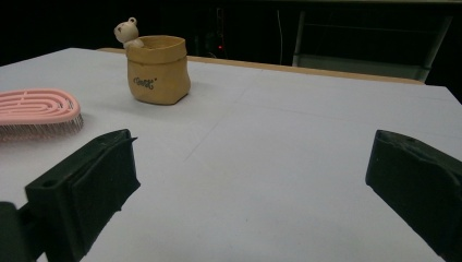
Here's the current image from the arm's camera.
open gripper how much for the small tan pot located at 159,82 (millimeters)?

77 millimeters

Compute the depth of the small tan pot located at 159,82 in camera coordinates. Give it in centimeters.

30.3 centimeters

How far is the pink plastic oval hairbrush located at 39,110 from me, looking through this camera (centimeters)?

25.0 centimeters

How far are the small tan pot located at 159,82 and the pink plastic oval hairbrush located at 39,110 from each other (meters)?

0.131 meters

